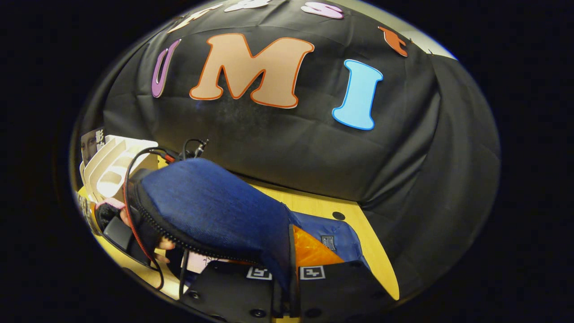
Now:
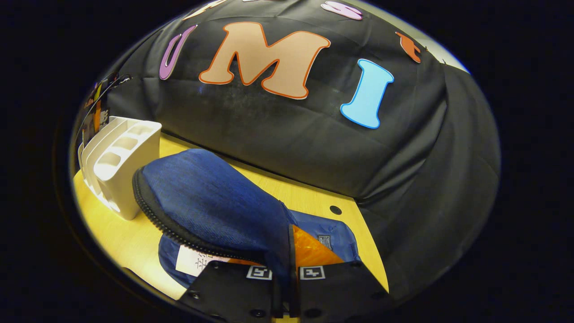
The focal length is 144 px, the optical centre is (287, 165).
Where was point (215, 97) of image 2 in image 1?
[208, 113]
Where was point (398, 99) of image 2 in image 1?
[390, 97]
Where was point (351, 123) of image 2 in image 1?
[344, 127]
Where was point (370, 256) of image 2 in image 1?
[377, 259]
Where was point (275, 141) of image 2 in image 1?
[270, 153]
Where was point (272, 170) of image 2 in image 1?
[272, 181]
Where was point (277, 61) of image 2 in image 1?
[263, 71]
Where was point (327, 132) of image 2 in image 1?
[322, 138]
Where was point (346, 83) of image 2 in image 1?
[335, 86]
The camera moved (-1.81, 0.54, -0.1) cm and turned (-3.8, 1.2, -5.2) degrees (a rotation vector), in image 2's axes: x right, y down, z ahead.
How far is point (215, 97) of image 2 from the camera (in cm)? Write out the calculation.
In image 1: (208, 113)
Lens distortion: too large to triangulate
Depth ≈ 40.2 cm
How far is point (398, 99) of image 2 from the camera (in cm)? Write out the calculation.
In image 1: (390, 97)
Lens distortion: too large to triangulate
Depth ≈ 38.3 cm
